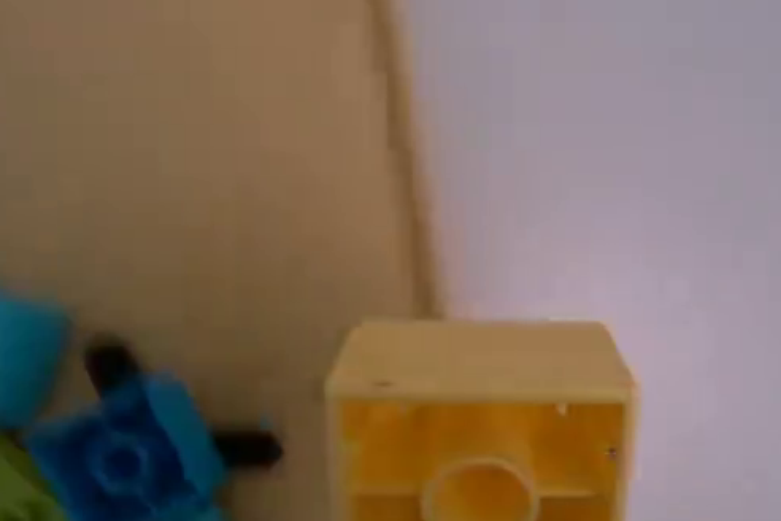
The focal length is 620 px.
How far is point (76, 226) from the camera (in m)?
0.171
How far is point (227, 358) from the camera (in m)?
0.176
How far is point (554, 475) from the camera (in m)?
0.068
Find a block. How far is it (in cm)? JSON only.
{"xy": [483, 434], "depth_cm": 6.6}
